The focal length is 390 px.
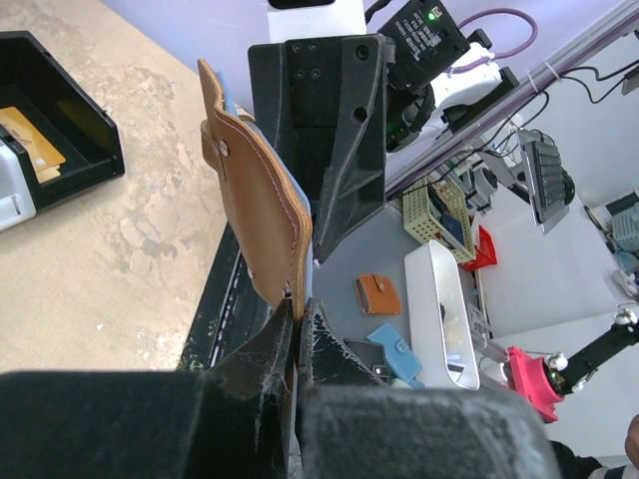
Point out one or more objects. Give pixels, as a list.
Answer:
- gold-orange credit card (30, 145)

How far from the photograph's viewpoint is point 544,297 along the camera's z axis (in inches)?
104.29

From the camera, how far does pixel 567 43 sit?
68.8 centimetres

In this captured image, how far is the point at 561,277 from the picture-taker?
8.589ft

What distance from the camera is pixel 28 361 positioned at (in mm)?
366

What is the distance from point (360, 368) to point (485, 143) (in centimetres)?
84.8

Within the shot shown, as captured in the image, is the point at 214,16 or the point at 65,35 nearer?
the point at 65,35

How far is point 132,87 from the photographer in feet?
2.032

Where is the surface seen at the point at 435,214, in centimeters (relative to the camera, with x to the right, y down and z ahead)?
(29.6, -7.7, 103.4)

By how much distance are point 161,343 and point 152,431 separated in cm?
47.7

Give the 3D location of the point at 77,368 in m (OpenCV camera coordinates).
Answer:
(-0.251, 0.128, 0.390)

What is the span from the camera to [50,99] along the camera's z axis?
18.66 inches

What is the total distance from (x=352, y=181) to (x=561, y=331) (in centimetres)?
266.8

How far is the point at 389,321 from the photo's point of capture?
769 mm

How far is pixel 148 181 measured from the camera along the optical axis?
55.4 centimetres

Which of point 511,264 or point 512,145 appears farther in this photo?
point 511,264

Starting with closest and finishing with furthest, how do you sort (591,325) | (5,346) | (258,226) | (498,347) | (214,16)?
(258,226) < (5,346) < (214,16) < (498,347) < (591,325)

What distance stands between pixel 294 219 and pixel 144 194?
0.476 m
